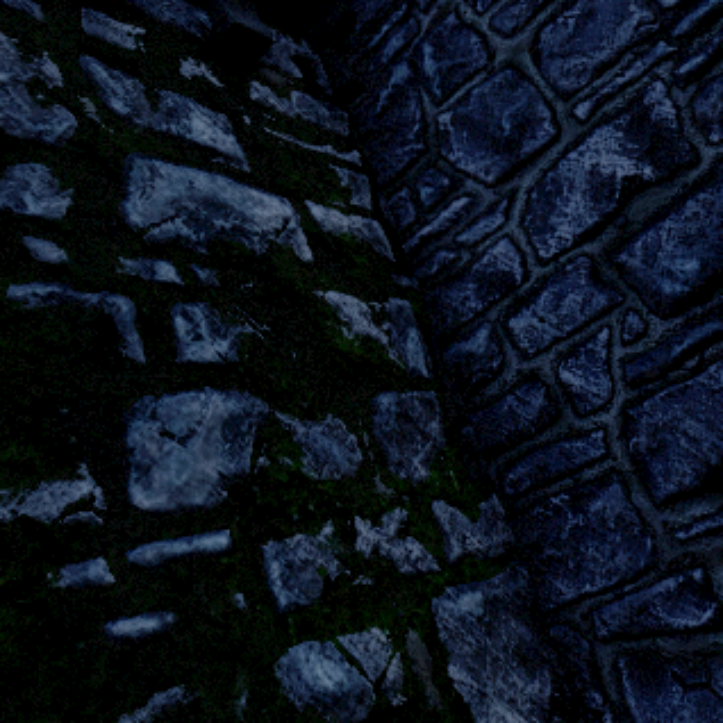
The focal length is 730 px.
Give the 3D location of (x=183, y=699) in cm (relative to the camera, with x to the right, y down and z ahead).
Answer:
(-55, 106, 261)

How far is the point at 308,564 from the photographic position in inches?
125

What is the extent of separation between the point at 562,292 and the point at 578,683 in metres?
2.02

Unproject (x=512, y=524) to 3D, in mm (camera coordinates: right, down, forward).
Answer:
(869, 892, 4162)

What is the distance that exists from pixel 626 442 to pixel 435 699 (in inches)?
58.8

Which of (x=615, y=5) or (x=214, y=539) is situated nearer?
(x=214, y=539)

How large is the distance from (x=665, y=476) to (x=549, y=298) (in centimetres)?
114

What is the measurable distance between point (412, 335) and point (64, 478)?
7.39 feet

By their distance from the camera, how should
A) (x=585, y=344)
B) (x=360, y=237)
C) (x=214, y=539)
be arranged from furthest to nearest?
(x=360, y=237)
(x=585, y=344)
(x=214, y=539)

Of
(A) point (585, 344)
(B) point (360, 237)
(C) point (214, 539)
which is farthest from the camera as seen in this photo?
(B) point (360, 237)

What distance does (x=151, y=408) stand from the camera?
303 cm

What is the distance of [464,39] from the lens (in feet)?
15.0

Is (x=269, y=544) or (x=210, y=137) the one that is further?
(x=210, y=137)

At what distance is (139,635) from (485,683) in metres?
1.66

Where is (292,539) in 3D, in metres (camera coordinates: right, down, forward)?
(-0.26, 0.71, 3.17)

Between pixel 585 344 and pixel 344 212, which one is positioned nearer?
pixel 585 344

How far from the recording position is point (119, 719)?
247 centimetres

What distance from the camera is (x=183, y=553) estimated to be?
284cm

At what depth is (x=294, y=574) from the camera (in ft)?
10.2

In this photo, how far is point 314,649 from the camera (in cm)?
301

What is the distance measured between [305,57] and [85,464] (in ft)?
11.9

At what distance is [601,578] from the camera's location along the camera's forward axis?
3.77 metres

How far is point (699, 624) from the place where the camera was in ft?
11.2
